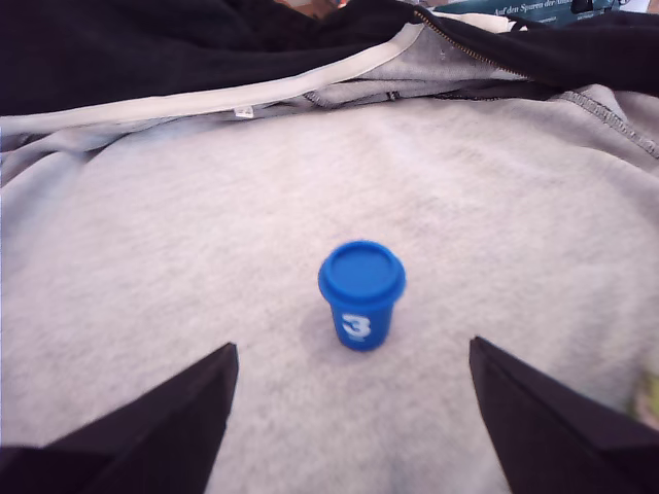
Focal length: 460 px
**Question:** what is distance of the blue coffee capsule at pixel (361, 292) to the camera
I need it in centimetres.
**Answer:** Around 17.5 centimetres.

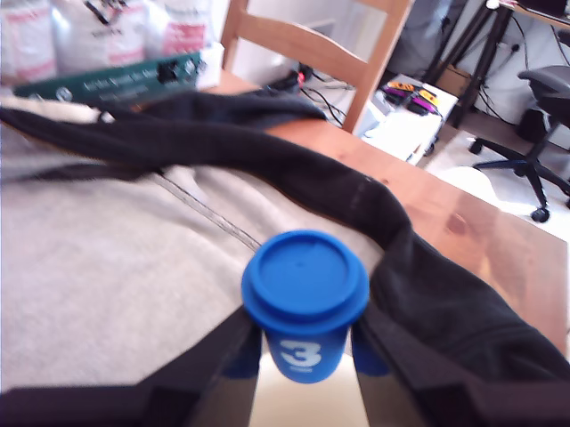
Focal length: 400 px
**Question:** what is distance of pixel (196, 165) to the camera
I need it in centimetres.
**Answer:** Around 36.2 centimetres.

